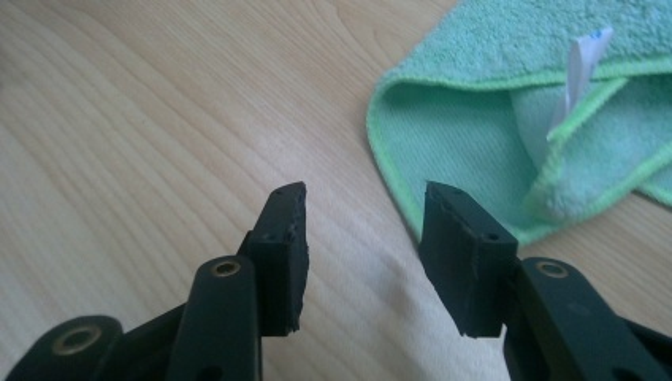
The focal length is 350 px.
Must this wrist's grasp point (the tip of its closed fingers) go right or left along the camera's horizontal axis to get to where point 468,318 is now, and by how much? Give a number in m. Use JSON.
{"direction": "right", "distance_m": 0.021}

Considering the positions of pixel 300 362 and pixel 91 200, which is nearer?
pixel 300 362

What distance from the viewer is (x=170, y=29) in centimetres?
20.7

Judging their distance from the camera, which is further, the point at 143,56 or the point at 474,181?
the point at 143,56

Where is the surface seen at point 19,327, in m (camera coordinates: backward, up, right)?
(-0.133, -0.053, -0.122)

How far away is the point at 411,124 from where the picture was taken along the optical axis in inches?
6.46

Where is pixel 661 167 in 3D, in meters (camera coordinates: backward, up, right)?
(-0.149, 0.010, 0.142)

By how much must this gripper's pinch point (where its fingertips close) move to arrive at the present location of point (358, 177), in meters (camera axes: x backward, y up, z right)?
(-0.045, 0.015, 0.002)

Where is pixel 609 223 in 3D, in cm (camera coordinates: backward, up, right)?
(-14.4, -1.3, 11.6)

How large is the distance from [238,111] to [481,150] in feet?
0.393

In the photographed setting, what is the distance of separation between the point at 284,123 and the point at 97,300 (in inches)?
4.36

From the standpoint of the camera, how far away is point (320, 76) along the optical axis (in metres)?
0.186

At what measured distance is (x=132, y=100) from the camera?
0.183 m

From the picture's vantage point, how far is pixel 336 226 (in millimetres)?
148

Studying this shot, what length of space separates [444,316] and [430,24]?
0.534 ft

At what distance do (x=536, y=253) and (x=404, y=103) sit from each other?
0.087 metres

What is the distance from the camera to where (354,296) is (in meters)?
0.134

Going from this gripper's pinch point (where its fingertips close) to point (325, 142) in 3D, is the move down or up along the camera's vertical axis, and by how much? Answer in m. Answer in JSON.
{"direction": "up", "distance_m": 0.032}

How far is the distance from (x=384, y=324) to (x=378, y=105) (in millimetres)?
97

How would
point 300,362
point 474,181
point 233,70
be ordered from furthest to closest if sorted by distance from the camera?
point 233,70, point 474,181, point 300,362

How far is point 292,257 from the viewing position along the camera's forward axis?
7.7cm

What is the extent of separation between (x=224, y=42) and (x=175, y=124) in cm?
6.1

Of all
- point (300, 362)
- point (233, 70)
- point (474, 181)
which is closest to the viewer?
point (300, 362)

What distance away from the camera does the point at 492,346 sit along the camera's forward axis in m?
0.125

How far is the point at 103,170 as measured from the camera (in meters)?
0.164

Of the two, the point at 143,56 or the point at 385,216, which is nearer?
the point at 385,216

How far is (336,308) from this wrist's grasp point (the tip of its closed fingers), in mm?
43
